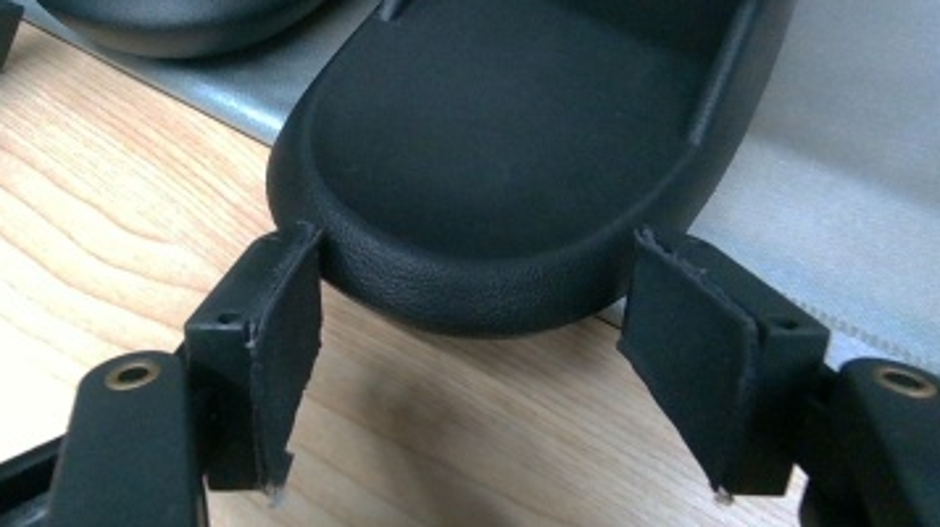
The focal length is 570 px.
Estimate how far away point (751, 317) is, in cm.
6.9
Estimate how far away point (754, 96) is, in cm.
12.3
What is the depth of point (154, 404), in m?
0.06
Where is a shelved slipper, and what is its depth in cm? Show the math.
Location: (517, 125)
Edge pixels: (283, 130), (743, 130)
Size in the image = 743 − 283 = 460 px
Actual size ≈ 9.7 cm
Depth = focal length × actual size ÷ size in the image = 570 × 9.7 ÷ 460 = 12.0 cm
